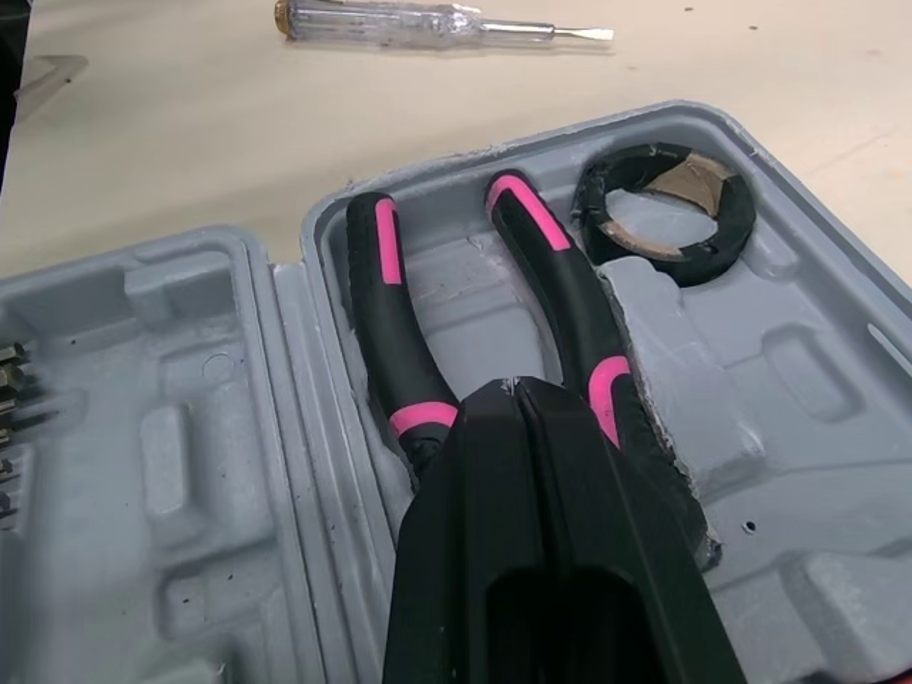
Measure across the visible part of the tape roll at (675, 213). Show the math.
Real size ≈ 4.3 cm
Endpoints: (577, 189), (750, 233)
Apparent size = √((750 − 577)² + (233 − 189)²) = 179 px
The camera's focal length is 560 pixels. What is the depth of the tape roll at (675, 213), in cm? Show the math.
Distance = focal length × real size / apparent size = 560 × 4.3 / 179 = 13.5 cm
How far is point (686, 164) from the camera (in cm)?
14.8
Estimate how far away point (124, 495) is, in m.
0.114
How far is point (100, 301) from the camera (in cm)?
13.5
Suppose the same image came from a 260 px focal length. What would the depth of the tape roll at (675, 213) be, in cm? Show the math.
Distance = focal length × real size / apparent size = 260 × 4.3 / 179 = 6.2 cm
